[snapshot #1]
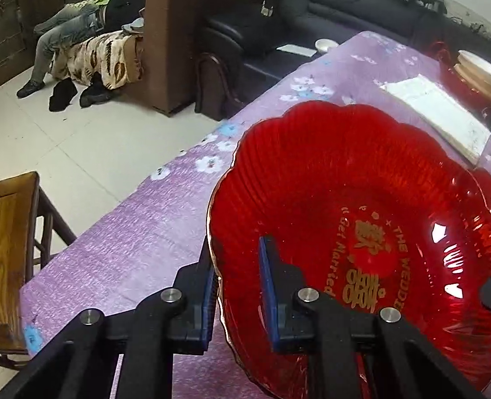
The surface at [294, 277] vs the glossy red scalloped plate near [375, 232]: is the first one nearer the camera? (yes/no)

yes

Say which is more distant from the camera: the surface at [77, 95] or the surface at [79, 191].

the surface at [77, 95]

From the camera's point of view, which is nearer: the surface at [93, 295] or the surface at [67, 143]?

the surface at [93, 295]

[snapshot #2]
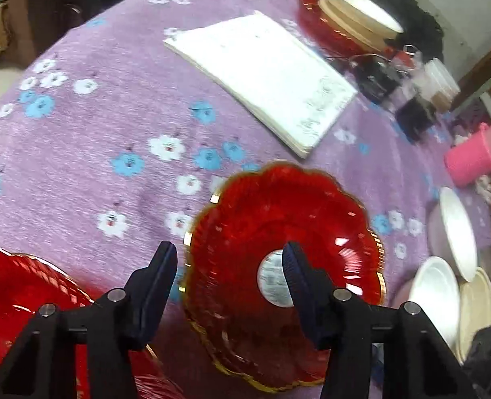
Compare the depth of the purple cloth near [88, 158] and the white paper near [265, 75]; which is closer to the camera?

the purple cloth

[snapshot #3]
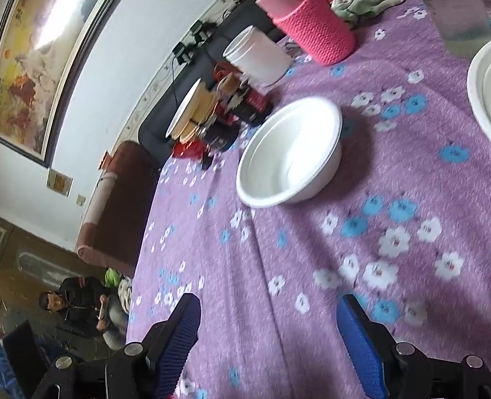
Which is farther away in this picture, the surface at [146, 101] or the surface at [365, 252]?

the surface at [146, 101]

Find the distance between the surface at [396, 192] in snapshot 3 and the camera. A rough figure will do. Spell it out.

seven inches

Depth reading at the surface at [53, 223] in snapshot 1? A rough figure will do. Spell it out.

twenty-three inches

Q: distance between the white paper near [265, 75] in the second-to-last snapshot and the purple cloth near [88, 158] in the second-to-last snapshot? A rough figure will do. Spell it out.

eight inches

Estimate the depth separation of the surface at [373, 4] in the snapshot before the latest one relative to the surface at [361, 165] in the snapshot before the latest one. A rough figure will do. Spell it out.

three inches

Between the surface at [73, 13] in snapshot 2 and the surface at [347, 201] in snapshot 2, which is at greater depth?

the surface at [73, 13] in snapshot 2

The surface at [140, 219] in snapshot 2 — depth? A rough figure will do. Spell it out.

six inches

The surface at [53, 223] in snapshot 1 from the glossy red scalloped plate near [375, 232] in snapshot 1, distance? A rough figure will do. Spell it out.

twenty-nine inches

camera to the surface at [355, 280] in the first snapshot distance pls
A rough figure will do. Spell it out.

six inches

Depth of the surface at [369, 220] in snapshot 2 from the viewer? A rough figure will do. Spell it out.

nine inches

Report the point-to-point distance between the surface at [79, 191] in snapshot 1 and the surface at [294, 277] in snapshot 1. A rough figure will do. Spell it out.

forty-nine inches

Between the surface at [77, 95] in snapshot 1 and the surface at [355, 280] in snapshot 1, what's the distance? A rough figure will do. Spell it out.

seventy-seven inches

